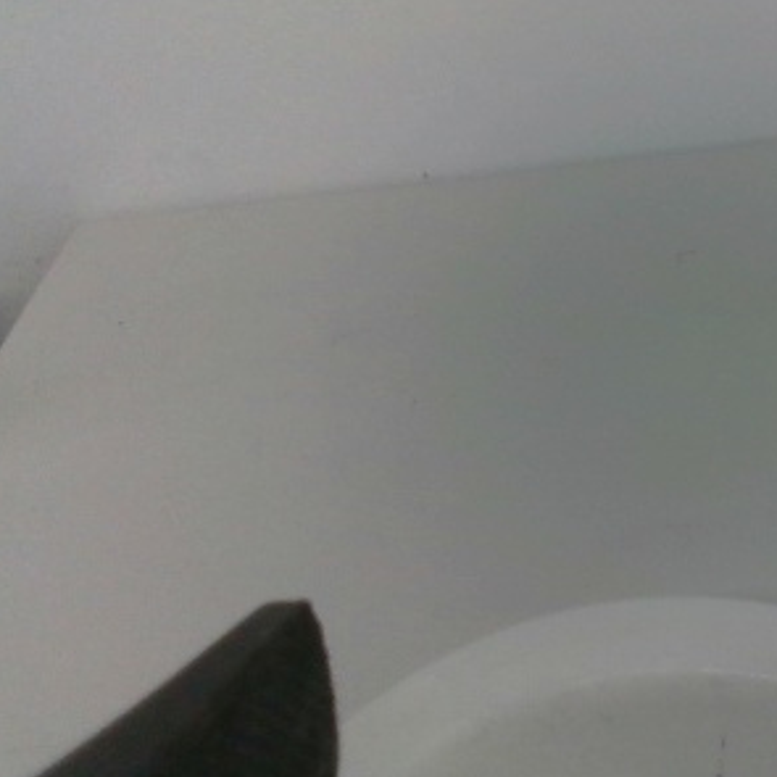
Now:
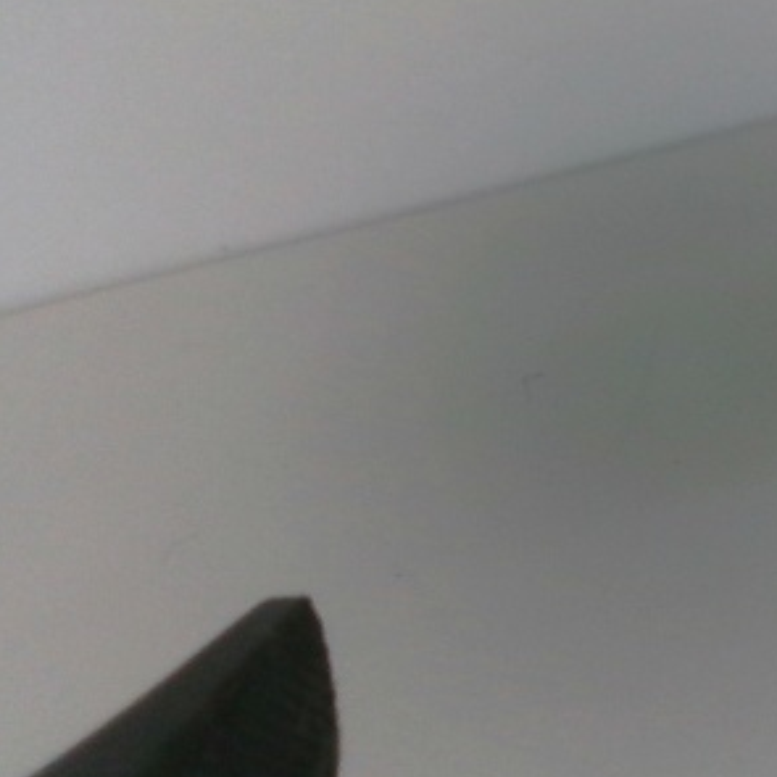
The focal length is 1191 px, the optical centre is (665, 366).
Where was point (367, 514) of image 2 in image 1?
[520, 321]
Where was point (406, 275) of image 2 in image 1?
[574, 192]
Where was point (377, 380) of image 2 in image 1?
[540, 248]
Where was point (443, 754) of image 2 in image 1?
[571, 462]
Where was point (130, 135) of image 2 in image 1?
[363, 36]
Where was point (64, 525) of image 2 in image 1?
[250, 318]
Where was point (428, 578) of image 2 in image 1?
[570, 359]
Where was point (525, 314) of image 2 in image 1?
[677, 216]
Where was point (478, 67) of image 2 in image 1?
[658, 13]
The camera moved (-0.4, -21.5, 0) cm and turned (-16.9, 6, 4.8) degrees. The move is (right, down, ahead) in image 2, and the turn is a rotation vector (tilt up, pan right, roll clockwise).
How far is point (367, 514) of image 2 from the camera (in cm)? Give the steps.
Same point in image 1: (520, 321)
Lens distortion: small
Corrected for the turn = (520, 321) rotated by (16.9, -6, -4.8) degrees = (360, -31)
Disparity in y = -31 - 514 = -545 px
Pixels from centre = -31 - 366 = -397 px
Depth = (focal length * move down - pixels from centre * move ahead) / disparity = (1191 * (-21.5) - (-397) * 0) / (-545) = (-25606.5 - 0) / (-545) = -25606.5 / (-545) = 47.0 cm
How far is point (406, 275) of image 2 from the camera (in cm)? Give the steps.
Same point in image 1: (574, 192)
Lens distortion: small
Corrected for the turn = (574, 192) rotated by (16.9, -6, -4.8) degrees = (400, -185)
Disparity in y = -185 - 275 = -460 px
Pixels from centre = -185 - 366 = -551 px
Depth = (focal length * move down - pixels from centre * move ahead) / disparity = (1191 * (-21.5) - (-551) * 0) / (-460) = (-25606.5 - 0) / (-460) = -25606.5 / (-460) = 55.7 cm
